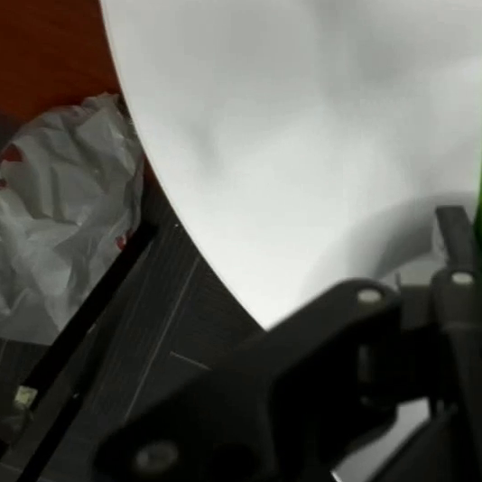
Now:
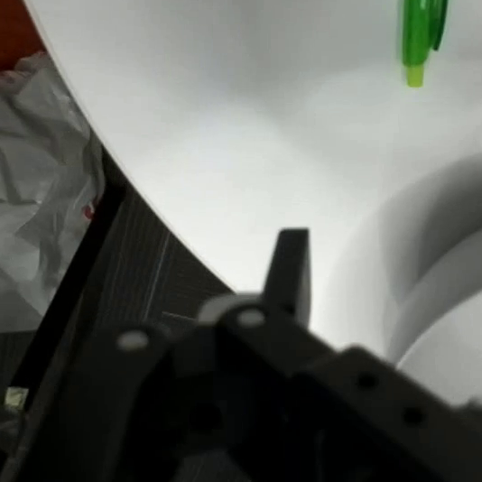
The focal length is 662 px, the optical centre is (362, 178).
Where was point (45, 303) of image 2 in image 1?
[65, 321]
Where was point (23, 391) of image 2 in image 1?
[33, 391]
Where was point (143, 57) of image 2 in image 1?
[184, 86]
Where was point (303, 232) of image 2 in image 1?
moved
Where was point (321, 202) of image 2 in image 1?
[303, 220]
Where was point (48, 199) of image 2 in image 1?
[87, 223]
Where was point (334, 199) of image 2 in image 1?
[314, 219]
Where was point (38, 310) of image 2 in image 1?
[57, 325]
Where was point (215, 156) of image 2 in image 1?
[225, 170]
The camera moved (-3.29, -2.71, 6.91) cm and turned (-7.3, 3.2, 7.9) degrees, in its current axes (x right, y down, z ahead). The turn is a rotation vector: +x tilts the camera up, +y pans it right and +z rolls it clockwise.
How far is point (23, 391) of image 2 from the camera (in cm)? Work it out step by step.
In image 1: (33, 391)
Lens distortion: small
Corrected for the turn = (33, 391) rotated by (7.3, -3.2, -7.9) degrees = (26, 351)
Disparity in y = 351 - 391 = -40 px
Pixels from centre = 351 - 178 = 173 px
Depth = (focal length * move down - pixels from centre * move ahead) / disparity = (662 * (-2.71) - 173 * 6.91) / (-40) = (-1794.02 - 1195.43) / (-40) = -2989.45 / (-40) = 74.7 cm
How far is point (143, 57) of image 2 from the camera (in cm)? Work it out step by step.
In image 1: (184, 86)
Lens distortion: small
Corrected for the turn = (184, 86) rotated by (7.3, -3.2, -7.9) degrees = (121, 25)
Disparity in y = 25 - 57 = -32 px
Pixels from centre = 25 - 178 = -153 px
Depth = (focal length * move down - pixels from centre * move ahead) / disparity = (662 * (-2.71) - (-153) * 6.91) / (-32) = (-1794.02 - (-1057.23)) / (-32) = -736.79 / (-32) = 23.0 cm
